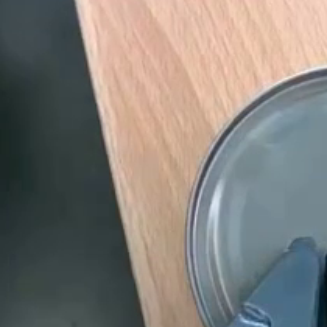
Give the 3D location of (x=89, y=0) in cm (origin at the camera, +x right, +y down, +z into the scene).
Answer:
(-2.0, -4.7, 15.6)

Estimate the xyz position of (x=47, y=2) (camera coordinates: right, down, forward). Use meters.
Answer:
(-0.067, -0.096, 0.332)

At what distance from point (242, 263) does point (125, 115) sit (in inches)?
2.30

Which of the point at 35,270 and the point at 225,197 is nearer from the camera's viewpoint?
the point at 225,197

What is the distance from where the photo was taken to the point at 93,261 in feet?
0.916

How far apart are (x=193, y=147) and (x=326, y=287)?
6.1 cm

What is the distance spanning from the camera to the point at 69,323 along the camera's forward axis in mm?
270

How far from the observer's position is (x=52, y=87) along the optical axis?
31.3 cm

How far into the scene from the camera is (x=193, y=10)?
0.154m

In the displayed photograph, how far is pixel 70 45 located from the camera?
0.322m

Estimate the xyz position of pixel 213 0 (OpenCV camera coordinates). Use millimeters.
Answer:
(15, -49, 155)

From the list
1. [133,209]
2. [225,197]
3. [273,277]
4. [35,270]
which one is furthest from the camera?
[35,270]

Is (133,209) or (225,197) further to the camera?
(133,209)

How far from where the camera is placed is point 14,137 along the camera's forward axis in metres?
0.304

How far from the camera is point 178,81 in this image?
0.147 meters

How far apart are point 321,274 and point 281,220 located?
19 millimetres

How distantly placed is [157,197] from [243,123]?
0.037m

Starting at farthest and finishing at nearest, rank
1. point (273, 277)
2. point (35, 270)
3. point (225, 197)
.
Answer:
1. point (35, 270)
2. point (225, 197)
3. point (273, 277)

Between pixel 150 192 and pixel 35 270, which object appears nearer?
pixel 150 192

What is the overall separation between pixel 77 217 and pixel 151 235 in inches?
6.33

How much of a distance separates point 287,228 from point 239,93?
0.052 metres

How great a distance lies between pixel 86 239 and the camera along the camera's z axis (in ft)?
0.929

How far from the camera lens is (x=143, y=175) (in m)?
0.138
